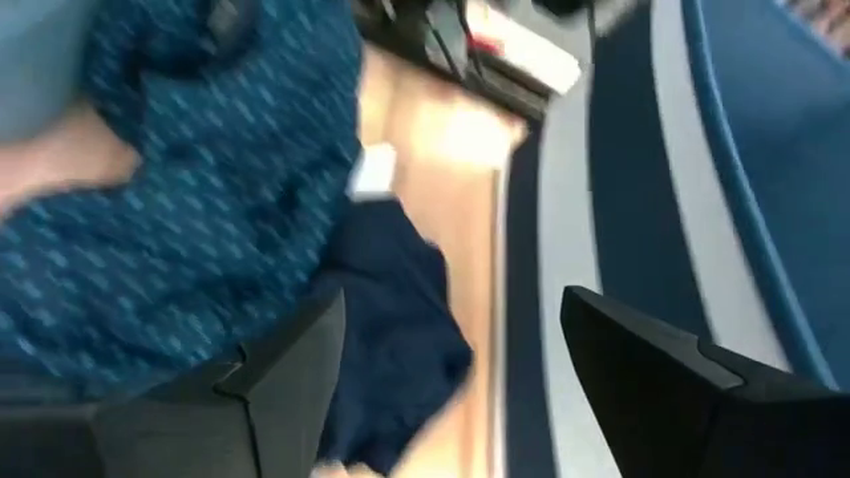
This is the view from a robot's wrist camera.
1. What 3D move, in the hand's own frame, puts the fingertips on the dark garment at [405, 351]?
2.2 centimetres left / 11.7 centimetres down / 15.0 centimetres forward
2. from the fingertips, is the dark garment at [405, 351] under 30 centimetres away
Yes
